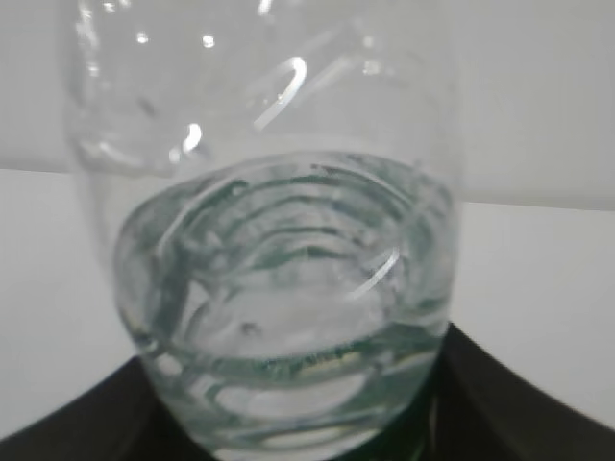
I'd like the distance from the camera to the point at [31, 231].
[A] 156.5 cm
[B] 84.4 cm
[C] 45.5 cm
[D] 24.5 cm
[C] 45.5 cm

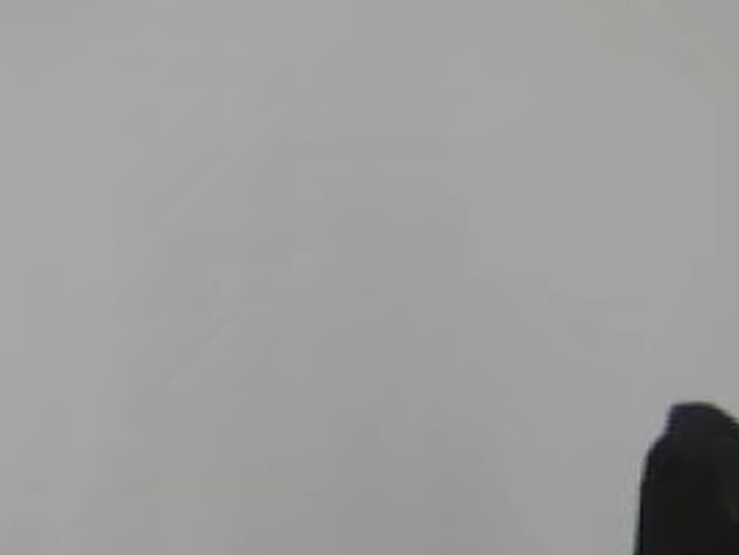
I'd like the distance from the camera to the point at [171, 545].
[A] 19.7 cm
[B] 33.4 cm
[B] 33.4 cm

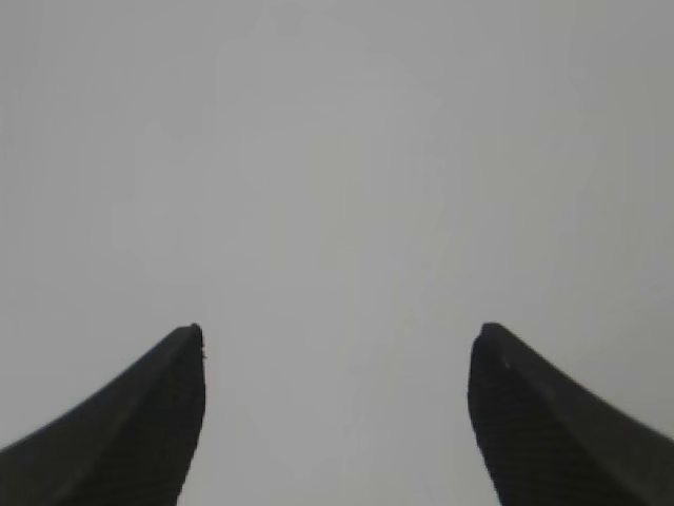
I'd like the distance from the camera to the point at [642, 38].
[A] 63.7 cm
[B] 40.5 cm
[B] 40.5 cm

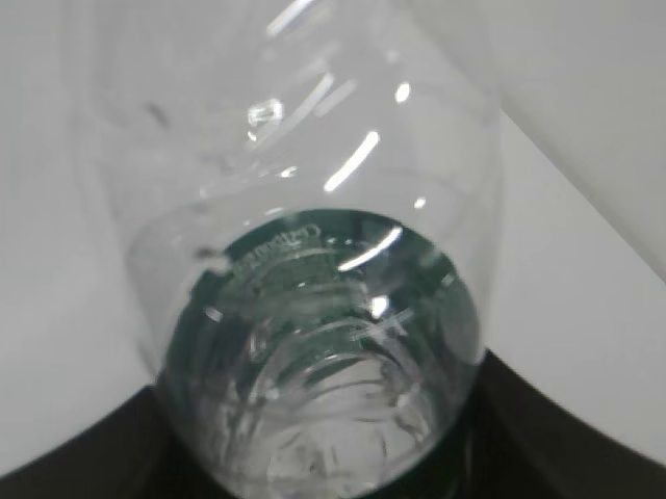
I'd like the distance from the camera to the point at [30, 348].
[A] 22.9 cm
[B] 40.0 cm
[A] 22.9 cm

